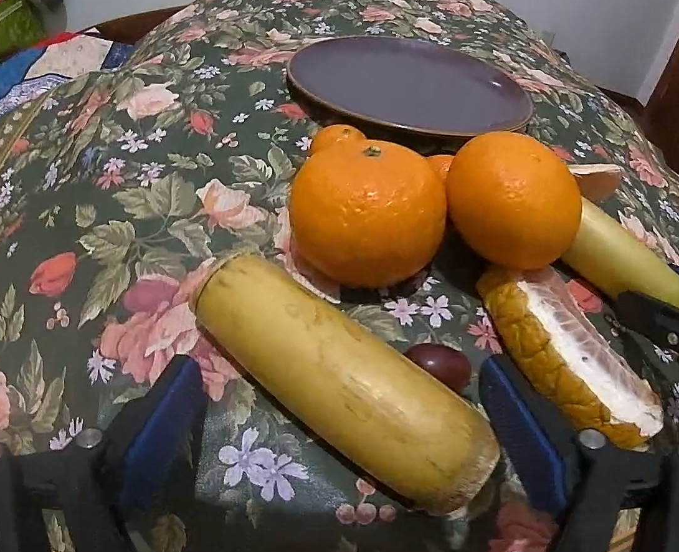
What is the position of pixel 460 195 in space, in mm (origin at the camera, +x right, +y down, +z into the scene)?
(48, -31, 144)

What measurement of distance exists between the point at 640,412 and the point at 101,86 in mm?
401

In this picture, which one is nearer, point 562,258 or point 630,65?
point 562,258

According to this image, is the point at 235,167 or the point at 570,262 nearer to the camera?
the point at 570,262

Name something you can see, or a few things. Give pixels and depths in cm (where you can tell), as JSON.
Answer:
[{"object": "dark red date", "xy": [438, 365]}, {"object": "empty purple plate", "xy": [410, 84], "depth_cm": 27.5}, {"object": "pomelo wedge", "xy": [569, 352], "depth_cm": 12.1}, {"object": "floral tablecloth", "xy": [48, 227], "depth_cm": 15.7}]

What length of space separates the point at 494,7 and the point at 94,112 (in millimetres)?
647

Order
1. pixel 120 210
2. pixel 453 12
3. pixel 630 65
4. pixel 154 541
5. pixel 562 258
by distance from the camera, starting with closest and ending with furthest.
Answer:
pixel 154 541 → pixel 120 210 → pixel 562 258 → pixel 453 12 → pixel 630 65

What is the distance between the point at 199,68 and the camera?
262 mm

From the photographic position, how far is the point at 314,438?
11.9cm

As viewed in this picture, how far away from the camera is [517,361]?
13.7 centimetres

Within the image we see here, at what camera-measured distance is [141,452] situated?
2.74 inches

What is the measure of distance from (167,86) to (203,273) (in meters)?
0.17

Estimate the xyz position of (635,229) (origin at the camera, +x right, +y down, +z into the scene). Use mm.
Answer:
(204, -29, 205)

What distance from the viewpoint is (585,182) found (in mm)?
178

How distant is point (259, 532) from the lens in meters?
0.10

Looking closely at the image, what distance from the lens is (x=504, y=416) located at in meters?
0.09

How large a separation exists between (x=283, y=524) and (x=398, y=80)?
301 millimetres

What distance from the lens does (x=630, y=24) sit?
4.025ft
